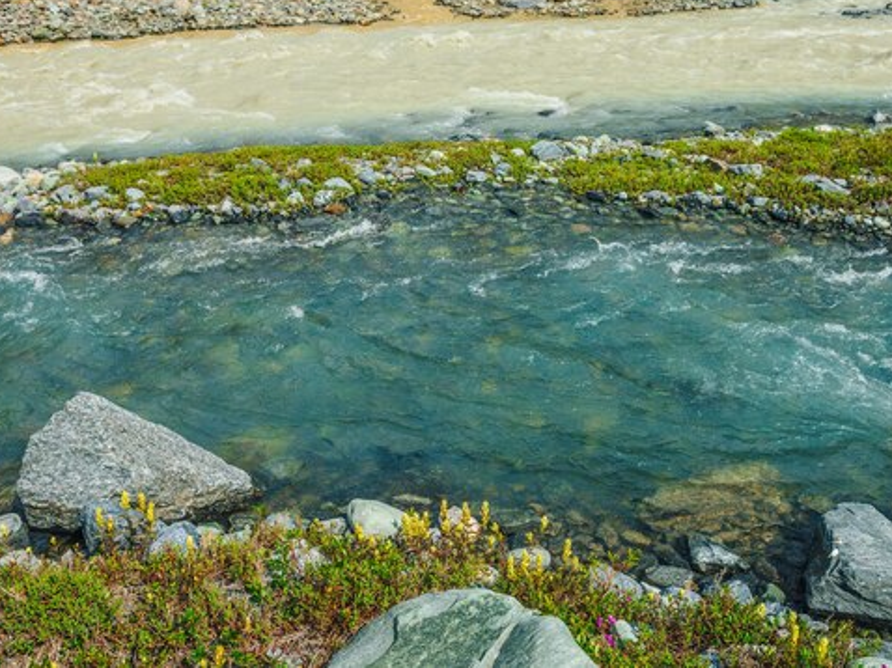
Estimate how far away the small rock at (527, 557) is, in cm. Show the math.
Opposite edges: (507, 557), (551, 557)
Physical size: about 38.5 cm
Size in the image = 551 - 507 = 44 px
Focal length: about 780 px
Distance from the camera = focal length * physical size / size in the image = 780 * 38.5 / 44 = 682.5 cm
